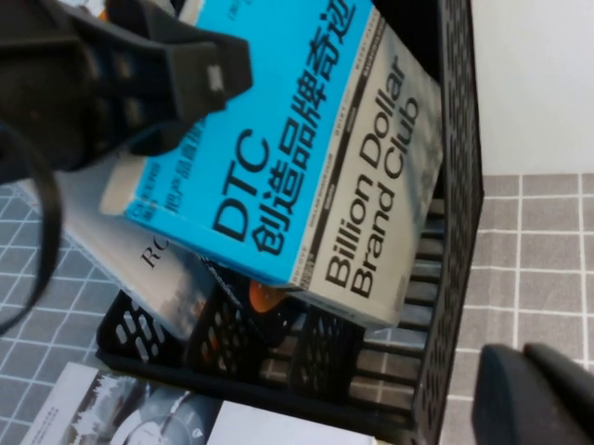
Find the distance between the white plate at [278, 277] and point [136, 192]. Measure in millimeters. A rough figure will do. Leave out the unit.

Not found

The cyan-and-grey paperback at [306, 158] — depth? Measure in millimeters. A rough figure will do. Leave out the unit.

309

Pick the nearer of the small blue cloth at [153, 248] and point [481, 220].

Small blue cloth not visible

